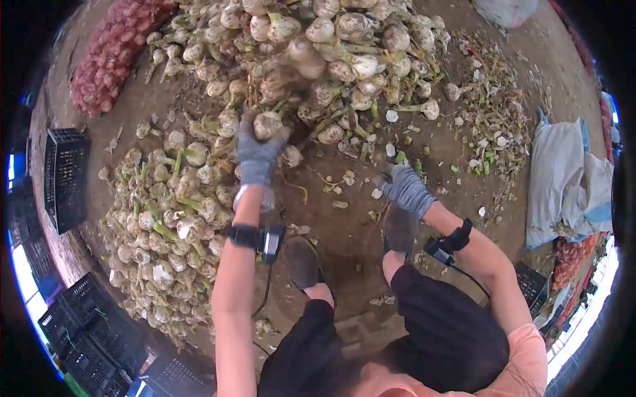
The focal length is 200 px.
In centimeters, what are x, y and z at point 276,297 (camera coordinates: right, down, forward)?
(-12.9, 30.6, 59.1)

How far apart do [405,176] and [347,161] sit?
0.568 ft

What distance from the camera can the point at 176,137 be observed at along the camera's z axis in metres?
0.414

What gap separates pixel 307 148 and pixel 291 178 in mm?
82

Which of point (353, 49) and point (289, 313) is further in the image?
point (289, 313)

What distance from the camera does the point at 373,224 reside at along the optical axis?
1.712 ft

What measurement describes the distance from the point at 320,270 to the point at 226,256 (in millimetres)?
300

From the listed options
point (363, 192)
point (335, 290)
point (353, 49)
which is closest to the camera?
point (353, 49)

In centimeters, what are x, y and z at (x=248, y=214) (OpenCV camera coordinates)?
(-11.5, 2.2, 32.5)

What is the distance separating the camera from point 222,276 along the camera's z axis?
0.278 meters

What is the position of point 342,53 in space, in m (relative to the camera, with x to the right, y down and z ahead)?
(0.041, -0.237, 0.261)

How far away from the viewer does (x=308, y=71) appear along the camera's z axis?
302 millimetres

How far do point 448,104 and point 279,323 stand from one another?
2.802ft

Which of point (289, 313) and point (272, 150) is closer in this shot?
point (272, 150)

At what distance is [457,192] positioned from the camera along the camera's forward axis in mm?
491

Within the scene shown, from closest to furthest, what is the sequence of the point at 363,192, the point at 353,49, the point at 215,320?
the point at 215,320
the point at 353,49
the point at 363,192

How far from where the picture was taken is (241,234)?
301mm

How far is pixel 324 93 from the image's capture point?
35.7 cm

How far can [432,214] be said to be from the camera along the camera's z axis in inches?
12.50

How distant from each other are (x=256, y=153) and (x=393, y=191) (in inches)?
9.67

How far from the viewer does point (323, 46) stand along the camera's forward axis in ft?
0.800

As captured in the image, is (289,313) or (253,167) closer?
(253,167)

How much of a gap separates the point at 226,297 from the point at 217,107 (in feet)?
1.464
